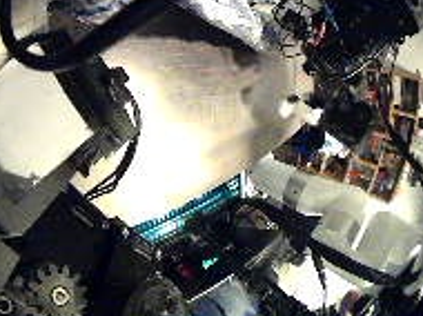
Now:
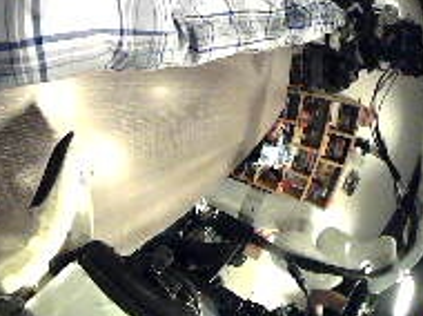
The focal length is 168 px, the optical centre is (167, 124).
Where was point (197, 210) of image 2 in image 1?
[243, 193]
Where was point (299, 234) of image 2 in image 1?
[341, 223]
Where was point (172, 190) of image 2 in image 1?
[195, 159]
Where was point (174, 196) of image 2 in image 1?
[198, 166]
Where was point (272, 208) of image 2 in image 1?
[316, 191]
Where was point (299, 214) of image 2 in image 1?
[343, 200]
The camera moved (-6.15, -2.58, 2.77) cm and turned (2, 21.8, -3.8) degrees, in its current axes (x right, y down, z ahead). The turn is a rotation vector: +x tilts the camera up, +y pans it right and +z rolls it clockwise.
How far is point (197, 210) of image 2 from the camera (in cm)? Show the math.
Match in image 1: (243, 193)
Lens distortion: too large to triangulate
Depth by eye ≈ 45.5 cm
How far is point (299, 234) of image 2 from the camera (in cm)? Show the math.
Match in image 1: (341, 223)
Lens distortion: too large to triangulate
Depth by eye ≈ 26.3 cm
